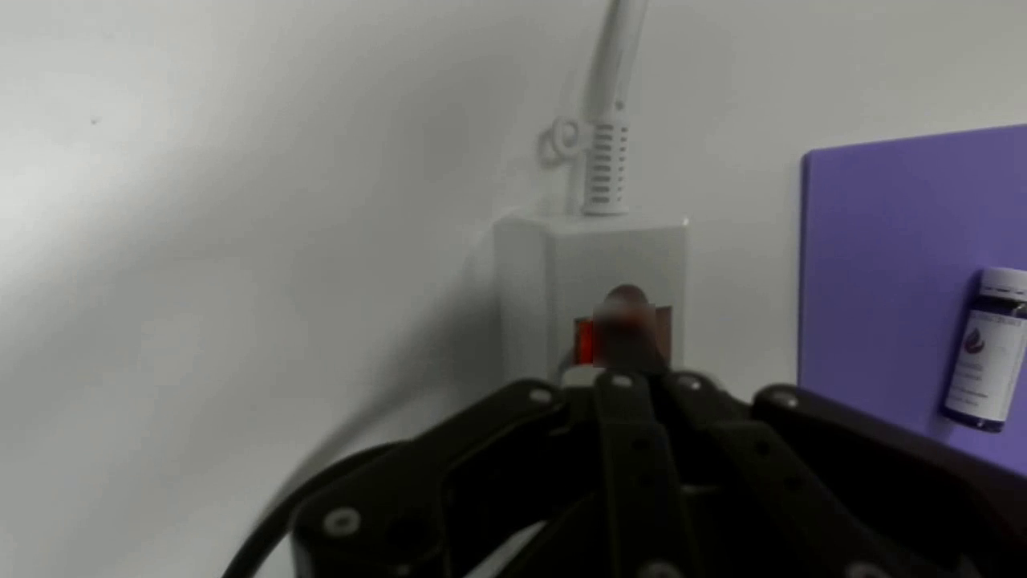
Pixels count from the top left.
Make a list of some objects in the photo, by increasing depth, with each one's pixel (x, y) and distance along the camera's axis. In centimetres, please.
- white power strip: [554, 272], 16.6 cm
- purple board: [897, 236], 27.1 cm
- small dark bottle: [988, 363], 28.3 cm

